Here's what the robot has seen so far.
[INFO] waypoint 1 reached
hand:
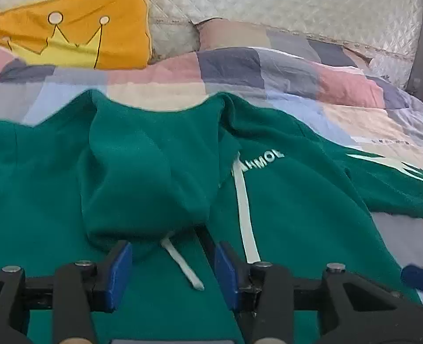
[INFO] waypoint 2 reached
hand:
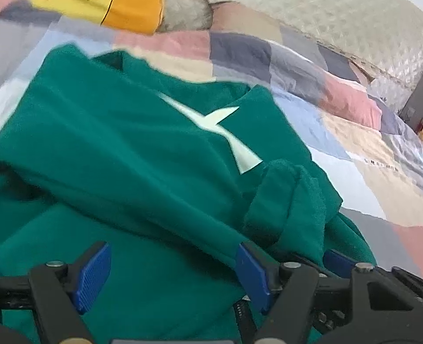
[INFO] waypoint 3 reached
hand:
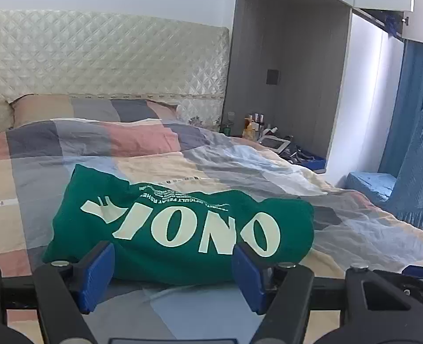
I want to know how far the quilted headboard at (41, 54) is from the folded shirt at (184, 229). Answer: 1038 millimeters
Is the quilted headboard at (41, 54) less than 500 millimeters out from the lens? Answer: No
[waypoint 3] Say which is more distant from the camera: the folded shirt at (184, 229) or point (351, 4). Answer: Point (351, 4), by depth.
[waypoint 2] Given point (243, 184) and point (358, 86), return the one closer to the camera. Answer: It's point (243, 184).
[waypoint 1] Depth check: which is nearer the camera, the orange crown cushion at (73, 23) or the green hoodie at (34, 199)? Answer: The closer one is the green hoodie.
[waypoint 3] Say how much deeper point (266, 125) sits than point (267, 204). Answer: About 1263 millimeters further away.
